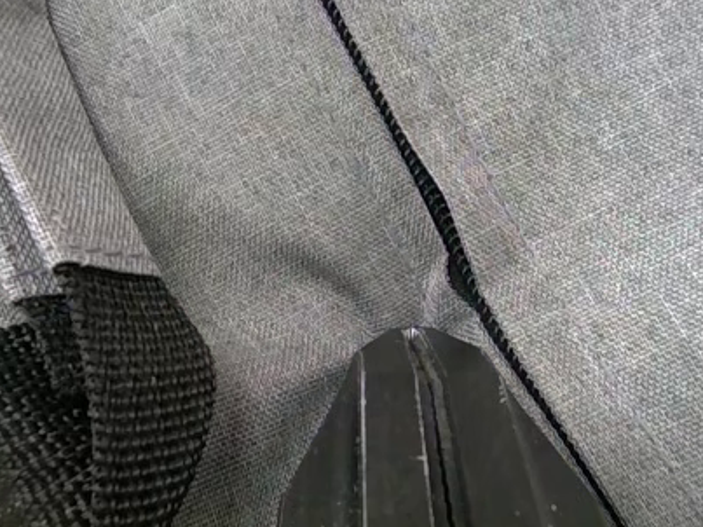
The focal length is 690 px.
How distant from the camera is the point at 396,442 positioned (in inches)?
2.63

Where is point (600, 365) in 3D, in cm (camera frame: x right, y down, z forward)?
(3.3, 1.3, 8.9)

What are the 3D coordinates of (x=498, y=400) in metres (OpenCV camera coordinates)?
(0.016, 0.015, 0.073)

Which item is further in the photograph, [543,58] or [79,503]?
[543,58]

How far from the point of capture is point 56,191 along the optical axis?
0.086 metres

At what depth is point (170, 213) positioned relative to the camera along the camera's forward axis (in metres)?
0.100

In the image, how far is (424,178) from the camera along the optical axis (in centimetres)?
10.0

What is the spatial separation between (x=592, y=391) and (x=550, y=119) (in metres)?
0.038

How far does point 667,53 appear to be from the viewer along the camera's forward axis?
3.86 inches

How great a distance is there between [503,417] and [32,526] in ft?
0.162

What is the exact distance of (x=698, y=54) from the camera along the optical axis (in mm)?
98

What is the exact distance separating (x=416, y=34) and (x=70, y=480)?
0.075 m

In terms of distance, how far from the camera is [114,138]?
0.102m

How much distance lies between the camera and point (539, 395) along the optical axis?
89mm

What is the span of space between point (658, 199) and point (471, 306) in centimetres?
2.9

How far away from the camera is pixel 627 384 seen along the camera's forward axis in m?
0.088

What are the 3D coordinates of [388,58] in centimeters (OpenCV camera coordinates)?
(0.5, -3.0, 10.2)

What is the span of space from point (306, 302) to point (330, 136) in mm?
25

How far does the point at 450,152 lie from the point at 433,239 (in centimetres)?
1.3

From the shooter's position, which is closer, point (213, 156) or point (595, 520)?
point (595, 520)
